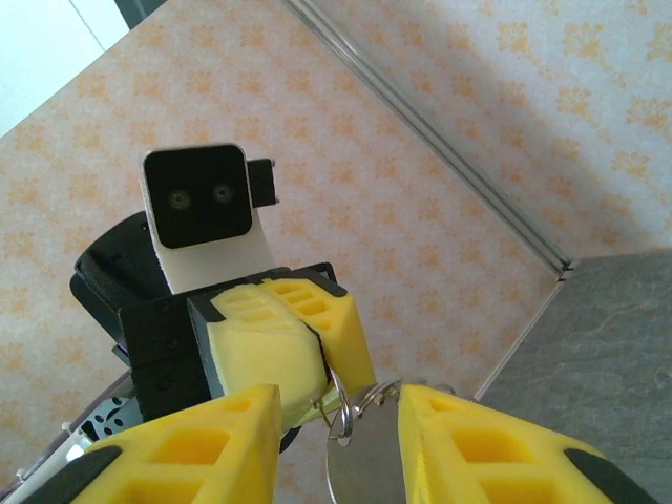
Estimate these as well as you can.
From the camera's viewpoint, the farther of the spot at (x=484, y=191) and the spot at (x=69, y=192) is the spot at (x=484, y=191).
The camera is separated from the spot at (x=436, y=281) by 841mm.
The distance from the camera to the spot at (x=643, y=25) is 445mm.
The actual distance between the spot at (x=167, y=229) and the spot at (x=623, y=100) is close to 588mm.
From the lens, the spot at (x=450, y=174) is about 864mm away.
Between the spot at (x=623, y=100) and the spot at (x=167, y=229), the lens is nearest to the spot at (x=167, y=229).
